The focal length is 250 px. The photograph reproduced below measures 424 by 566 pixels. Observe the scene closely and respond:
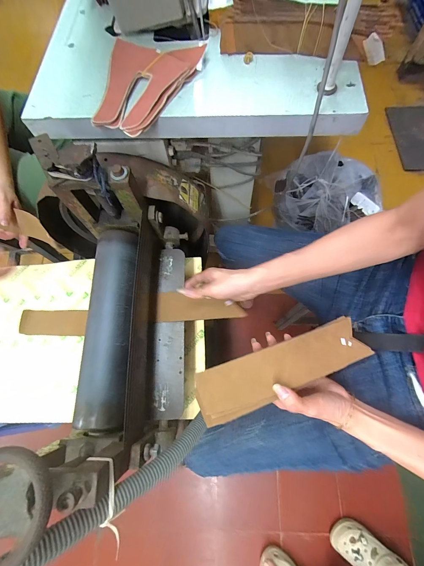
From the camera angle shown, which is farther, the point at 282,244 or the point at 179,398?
the point at 282,244

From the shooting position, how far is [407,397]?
0.343 meters

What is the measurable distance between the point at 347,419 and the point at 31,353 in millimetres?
608

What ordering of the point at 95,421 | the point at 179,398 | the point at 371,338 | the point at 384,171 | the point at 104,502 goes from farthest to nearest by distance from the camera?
the point at 384,171
the point at 179,398
the point at 371,338
the point at 95,421
the point at 104,502

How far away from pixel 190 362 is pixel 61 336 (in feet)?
0.938

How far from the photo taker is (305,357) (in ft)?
1.077

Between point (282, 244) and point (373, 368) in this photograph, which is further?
point (282, 244)

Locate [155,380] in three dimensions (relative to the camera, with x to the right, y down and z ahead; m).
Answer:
(-0.095, 0.163, 0.426)

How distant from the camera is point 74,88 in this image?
41.4cm

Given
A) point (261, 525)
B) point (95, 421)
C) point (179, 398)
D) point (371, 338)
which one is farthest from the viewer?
point (261, 525)

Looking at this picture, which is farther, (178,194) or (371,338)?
(178,194)

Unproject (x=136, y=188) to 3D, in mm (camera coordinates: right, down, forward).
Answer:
(-123, -153, 413)

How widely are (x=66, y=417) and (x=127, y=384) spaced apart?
0.824 feet

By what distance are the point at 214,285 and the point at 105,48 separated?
0.462 metres

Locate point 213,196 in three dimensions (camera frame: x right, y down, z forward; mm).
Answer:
(4, -245, 718)

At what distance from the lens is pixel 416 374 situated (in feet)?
1.107

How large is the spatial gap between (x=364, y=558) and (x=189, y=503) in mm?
522

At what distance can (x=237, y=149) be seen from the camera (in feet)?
1.797

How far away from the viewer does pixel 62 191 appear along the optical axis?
0.361 metres

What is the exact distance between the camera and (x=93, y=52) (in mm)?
450

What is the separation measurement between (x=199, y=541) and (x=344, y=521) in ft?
1.522

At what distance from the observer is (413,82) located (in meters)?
1.511

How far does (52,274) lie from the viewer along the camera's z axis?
60.1 cm
